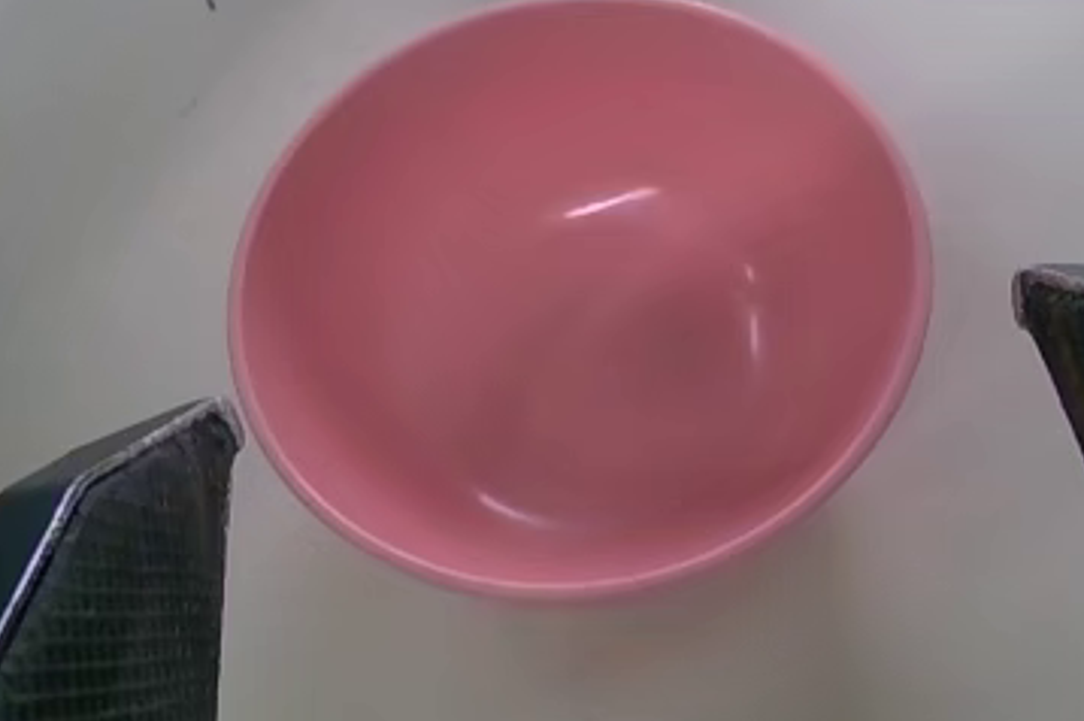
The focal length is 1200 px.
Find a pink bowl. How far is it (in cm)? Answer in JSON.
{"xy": [585, 274], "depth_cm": 25.9}
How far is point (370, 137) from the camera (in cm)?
25.4
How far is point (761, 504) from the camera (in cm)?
21.3
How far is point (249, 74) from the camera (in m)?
0.320
